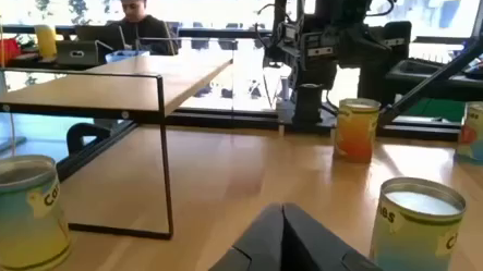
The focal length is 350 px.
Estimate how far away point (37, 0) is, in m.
2.949
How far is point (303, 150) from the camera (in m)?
0.650
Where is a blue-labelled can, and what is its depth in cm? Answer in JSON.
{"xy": [16, 181], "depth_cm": 33.0}
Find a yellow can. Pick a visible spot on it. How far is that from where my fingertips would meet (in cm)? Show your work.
Where the fingertips would meet: pixel (278, 218), depth: about 11.0 cm
Yellow can: pixel (358, 110), depth: about 56.5 cm
Ahead = object depth - fingertip depth = 56.5 - 11.0 = 45.5 cm
Right of the fingertips: about 16.9 cm
Down from the fingertips: about -9.4 cm
Straight-line distance = sqrt(ahead^2 + right^2 + down^2) = sqrt(45.5^2 + 16.9^2 + (-9.4)^2) = 49.4 cm
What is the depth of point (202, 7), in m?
2.991
